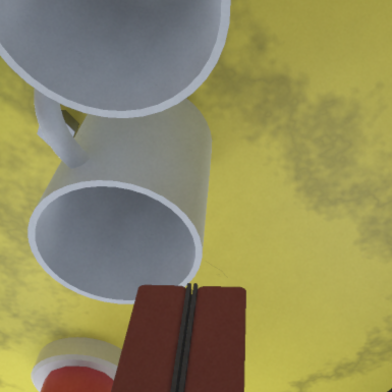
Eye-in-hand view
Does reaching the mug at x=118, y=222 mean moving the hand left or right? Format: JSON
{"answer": "left"}
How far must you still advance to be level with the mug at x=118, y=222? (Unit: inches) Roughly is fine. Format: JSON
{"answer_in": 5}
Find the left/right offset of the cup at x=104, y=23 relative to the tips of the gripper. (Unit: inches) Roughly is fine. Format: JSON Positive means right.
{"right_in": -2}
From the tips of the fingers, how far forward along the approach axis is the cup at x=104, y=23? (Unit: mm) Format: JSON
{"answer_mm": 130}
